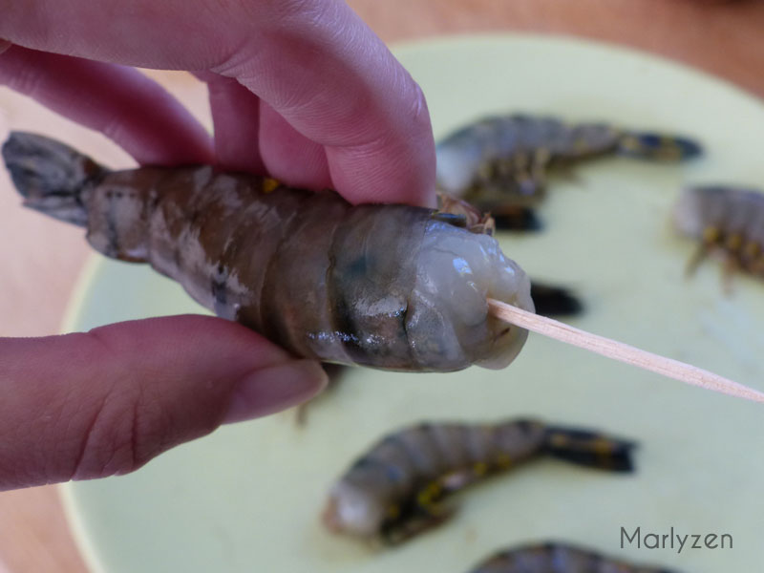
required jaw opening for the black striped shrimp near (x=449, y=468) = 2.4 cm.
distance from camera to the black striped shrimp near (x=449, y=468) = 27.4 cm.
